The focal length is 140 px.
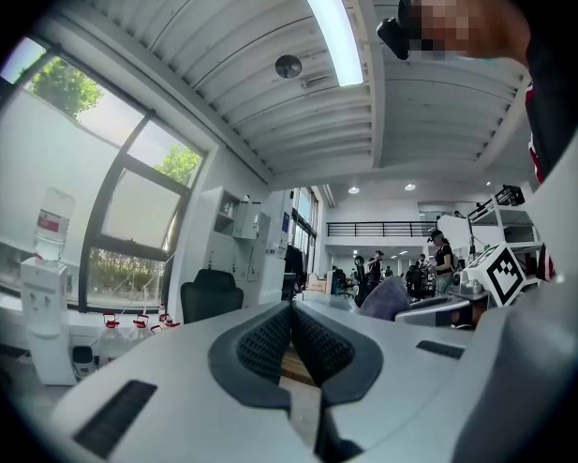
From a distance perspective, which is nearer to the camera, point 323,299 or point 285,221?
point 285,221

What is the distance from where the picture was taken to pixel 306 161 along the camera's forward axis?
242.4cm

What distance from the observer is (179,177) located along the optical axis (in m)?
1.562

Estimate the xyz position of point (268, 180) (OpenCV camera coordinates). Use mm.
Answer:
(-422, -1046, 2792)

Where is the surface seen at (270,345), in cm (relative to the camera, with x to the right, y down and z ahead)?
(-1.1, 6.8, 7.1)

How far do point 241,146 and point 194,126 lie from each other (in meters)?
0.776

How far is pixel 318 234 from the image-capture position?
5.912 m

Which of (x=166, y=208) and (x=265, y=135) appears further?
(x=265, y=135)

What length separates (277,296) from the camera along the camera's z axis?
219.2 centimetres

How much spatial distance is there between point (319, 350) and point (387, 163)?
2.651 m

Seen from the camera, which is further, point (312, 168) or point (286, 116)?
point (312, 168)

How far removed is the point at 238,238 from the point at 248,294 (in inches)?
28.86

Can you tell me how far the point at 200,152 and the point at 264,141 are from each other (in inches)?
39.95

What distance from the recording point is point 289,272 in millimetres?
3606

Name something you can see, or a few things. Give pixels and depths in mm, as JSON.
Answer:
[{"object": "chair", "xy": [212, 292], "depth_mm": 1090}]

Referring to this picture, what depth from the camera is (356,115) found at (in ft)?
4.589

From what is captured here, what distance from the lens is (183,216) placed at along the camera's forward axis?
5.199 ft

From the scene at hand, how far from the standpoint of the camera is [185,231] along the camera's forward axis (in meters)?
1.459
